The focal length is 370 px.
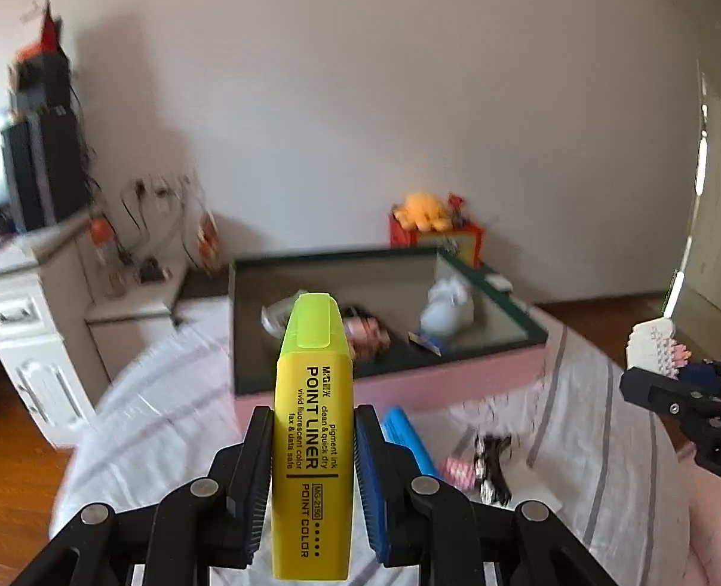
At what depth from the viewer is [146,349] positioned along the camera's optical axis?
99.7cm

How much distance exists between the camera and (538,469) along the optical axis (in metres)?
0.235

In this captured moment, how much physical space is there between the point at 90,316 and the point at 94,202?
1.473 ft

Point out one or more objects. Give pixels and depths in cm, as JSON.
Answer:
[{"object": "black hair clip", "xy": [492, 461], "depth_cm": 21.6}, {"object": "yellow highlighter", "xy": [313, 431], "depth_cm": 10.2}, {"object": "white desk", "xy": [20, 312], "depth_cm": 66.6}]

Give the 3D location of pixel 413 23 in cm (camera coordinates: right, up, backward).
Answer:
(24.2, 104.0, -113.6)

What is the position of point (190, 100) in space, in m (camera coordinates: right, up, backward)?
(-0.559, 0.686, -1.051)

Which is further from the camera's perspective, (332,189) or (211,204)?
(332,189)

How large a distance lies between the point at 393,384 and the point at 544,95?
1.731m

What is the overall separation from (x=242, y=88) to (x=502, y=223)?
1.229m

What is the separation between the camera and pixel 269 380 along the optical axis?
241 millimetres

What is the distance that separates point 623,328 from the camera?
186.4 centimetres

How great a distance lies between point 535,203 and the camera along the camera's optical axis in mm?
1614

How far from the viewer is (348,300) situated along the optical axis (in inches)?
17.85

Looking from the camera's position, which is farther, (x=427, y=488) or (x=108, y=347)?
(x=108, y=347)

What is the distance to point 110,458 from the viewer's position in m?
0.210

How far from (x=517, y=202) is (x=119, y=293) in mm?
1670

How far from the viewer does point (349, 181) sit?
134.1cm

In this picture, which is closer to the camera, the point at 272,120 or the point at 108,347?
the point at 108,347
